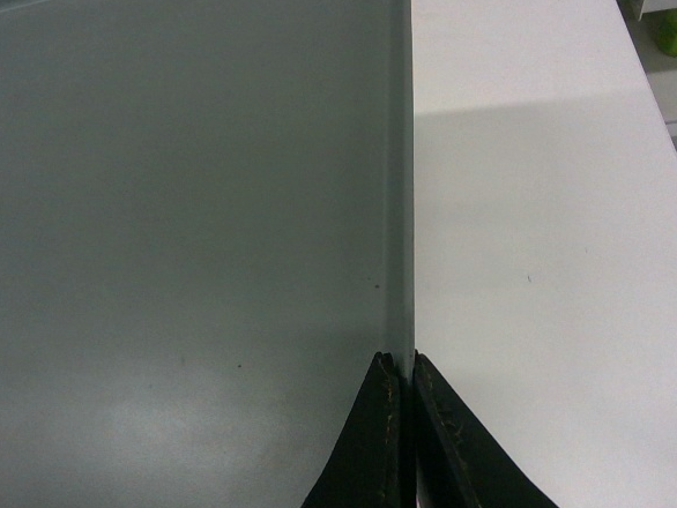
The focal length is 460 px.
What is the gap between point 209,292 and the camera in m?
0.13

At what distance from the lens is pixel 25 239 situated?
0.518 feet

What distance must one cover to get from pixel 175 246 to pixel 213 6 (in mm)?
106

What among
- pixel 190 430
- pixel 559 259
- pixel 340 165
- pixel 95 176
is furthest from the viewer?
pixel 559 259

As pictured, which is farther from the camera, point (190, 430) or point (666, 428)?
point (666, 428)

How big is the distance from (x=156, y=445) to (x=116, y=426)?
0.01m

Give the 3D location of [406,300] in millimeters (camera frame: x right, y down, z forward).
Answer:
(16, 11, 111)

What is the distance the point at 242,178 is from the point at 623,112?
26.8cm

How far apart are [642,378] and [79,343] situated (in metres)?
0.24

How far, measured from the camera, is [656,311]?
22.8 centimetres

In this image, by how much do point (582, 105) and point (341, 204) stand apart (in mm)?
250

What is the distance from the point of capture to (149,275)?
0.444 feet

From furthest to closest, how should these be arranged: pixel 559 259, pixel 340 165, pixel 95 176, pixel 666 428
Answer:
pixel 559 259
pixel 666 428
pixel 95 176
pixel 340 165

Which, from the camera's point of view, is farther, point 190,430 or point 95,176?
point 95,176

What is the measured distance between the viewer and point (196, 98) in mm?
164

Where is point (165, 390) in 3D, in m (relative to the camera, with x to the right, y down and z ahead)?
(-0.043, 0.034, 0.117)

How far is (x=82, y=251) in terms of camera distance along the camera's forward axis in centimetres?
14.6

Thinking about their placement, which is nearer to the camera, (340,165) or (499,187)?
(340,165)

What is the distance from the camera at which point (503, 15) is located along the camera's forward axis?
360mm

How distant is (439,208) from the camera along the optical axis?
289mm

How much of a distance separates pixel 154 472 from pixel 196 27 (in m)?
0.15

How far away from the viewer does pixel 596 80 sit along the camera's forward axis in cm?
30.9

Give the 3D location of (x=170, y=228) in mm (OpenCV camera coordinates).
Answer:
(-50, -8, 142)
